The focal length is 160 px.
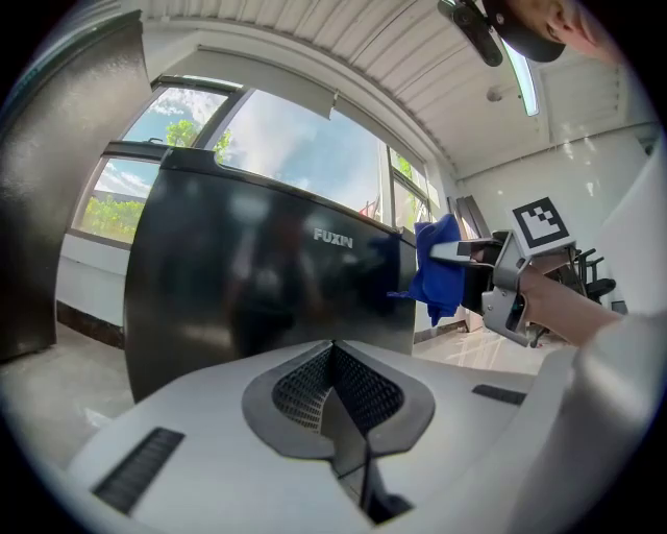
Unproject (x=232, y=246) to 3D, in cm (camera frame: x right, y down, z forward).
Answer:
(-9.1, -1.6, 13.0)

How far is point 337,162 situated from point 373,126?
90.8 cm

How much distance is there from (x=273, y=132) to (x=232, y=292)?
1.449m

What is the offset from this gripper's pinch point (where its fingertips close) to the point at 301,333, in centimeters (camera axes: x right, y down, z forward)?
(-4.0, 1.9, 4.6)

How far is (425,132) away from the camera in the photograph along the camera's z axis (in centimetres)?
180.2

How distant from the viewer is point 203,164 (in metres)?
0.117

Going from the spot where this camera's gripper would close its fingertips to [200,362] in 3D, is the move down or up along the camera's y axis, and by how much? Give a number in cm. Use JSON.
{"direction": "down", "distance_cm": 3.6}

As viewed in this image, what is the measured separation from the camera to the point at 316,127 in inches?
48.50

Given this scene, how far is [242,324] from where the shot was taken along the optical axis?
128 millimetres

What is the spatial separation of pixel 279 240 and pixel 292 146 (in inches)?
53.73

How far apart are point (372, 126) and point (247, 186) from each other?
2.226m

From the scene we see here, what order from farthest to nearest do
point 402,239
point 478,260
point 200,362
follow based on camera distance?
point 402,239, point 478,260, point 200,362

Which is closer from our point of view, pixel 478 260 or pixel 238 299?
pixel 238 299

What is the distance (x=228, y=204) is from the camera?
13.0 cm

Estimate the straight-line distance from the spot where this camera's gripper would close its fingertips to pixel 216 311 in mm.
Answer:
112

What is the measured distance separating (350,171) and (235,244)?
160.4 centimetres

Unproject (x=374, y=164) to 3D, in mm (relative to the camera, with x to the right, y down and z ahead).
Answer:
(502, -1196, 1658)

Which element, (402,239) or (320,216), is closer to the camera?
(320,216)

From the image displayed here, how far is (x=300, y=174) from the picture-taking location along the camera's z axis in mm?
1129

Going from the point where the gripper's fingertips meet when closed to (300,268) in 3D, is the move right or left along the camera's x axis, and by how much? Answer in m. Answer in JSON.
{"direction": "left", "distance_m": 0.041}

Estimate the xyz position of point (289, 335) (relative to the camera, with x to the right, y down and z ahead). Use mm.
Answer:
(-44, 72, 149)

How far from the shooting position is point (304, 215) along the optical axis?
16.7cm

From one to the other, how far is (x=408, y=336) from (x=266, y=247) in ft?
0.909

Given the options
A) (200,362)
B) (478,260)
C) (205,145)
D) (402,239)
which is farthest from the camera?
(205,145)

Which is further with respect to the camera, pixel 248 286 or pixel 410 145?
pixel 410 145

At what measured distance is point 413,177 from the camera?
7.004 ft

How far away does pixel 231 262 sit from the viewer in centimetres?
12.9
